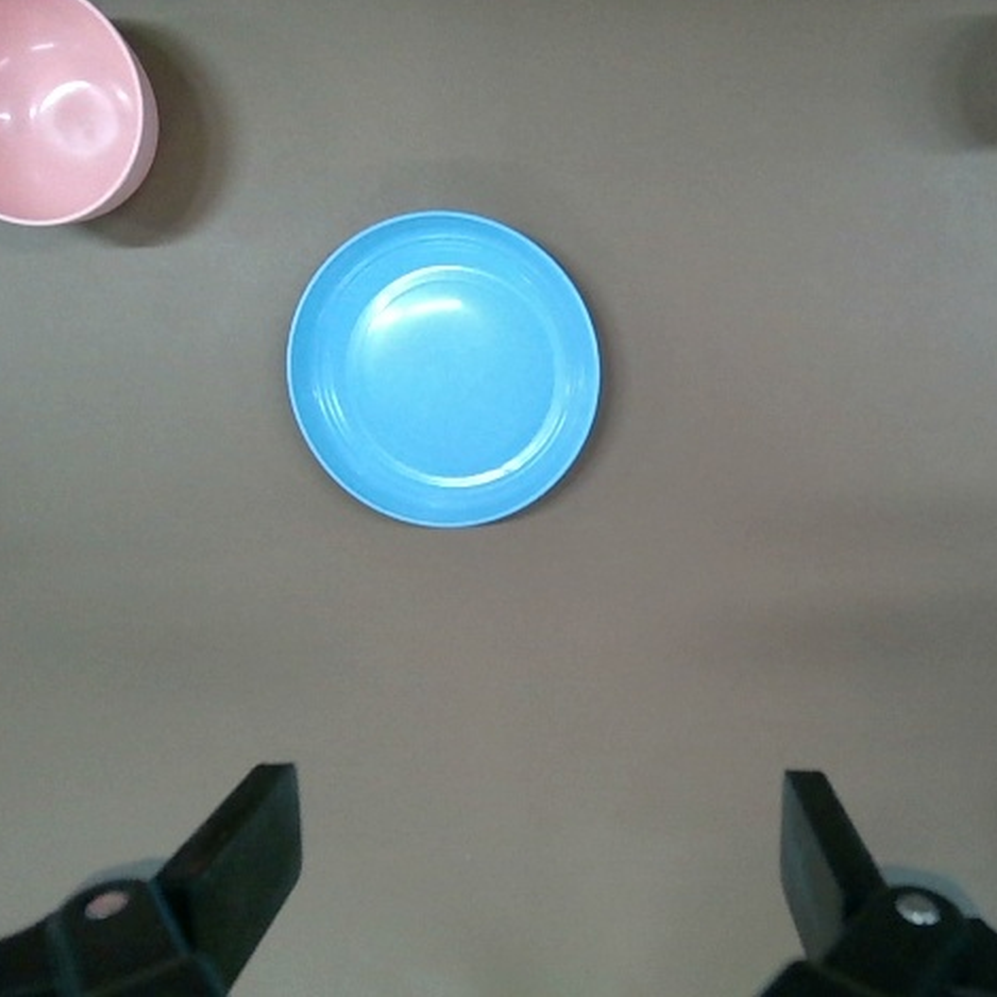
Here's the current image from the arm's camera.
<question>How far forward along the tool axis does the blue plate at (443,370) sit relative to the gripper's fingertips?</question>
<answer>39.0 cm from the fingertips.</answer>
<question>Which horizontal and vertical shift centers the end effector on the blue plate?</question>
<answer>Move 9.0 cm left and 9.3 cm up to align with the blue plate.</answer>
